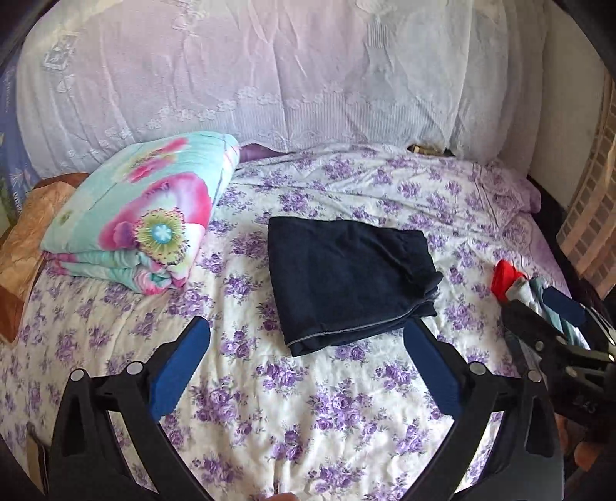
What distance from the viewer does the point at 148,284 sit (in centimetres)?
31.0

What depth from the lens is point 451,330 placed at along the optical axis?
329 millimetres

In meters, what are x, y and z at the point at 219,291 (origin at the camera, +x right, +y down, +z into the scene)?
(-0.136, 0.061, 0.353)

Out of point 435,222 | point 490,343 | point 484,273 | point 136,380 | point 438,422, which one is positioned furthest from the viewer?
point 435,222

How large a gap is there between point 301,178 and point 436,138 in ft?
1.270

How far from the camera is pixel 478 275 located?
1.369 ft

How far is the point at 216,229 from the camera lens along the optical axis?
17.62 inches

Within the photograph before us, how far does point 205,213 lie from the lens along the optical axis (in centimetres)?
39.9

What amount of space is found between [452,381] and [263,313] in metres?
0.303

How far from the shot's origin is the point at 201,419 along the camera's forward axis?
8.55 inches

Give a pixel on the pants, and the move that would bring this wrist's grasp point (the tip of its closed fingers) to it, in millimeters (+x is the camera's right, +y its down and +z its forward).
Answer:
(352, 291), offset (70, 22, 215)

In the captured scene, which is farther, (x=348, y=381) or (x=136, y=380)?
(x=348, y=381)

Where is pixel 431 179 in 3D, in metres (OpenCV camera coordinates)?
(0.323, -0.190, 0.527)

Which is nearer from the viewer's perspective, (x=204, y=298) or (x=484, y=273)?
(x=204, y=298)

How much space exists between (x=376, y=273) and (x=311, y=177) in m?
0.294

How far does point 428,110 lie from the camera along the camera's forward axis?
45.4cm

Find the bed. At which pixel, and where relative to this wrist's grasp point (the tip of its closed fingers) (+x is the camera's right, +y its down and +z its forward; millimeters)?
(347, 424), offset (51, 175, 102)

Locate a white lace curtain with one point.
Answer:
(270, 77)

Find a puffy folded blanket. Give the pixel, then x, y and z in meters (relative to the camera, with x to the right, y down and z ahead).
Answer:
[143,216], at (-0.248, -0.056, 0.297)

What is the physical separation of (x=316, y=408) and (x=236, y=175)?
0.544m

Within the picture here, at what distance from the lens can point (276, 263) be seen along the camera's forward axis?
1.204 feet
